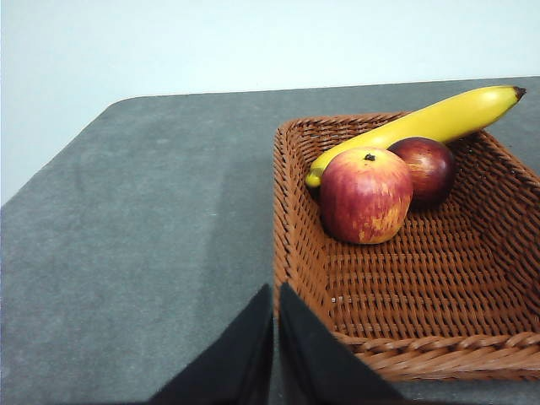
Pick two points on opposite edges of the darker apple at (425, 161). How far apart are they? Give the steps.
Real size ≈ 5.4 cm
Opposite edges: (414, 137), (442, 196)
Size in the image = sqrt((442 - 414)^2 + (196 - 137)^2) = 65 px
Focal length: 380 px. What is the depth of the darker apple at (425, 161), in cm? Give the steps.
Depth = focal length * real size / size in the image = 380 * 5.4 / 65 = 31.6 cm
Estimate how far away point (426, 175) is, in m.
0.309
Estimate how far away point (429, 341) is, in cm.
17.4
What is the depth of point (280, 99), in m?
0.650
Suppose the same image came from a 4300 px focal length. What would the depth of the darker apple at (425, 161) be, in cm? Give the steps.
Depth = focal length * real size / size in the image = 4300 * 5.4 / 65 = 357.2 cm
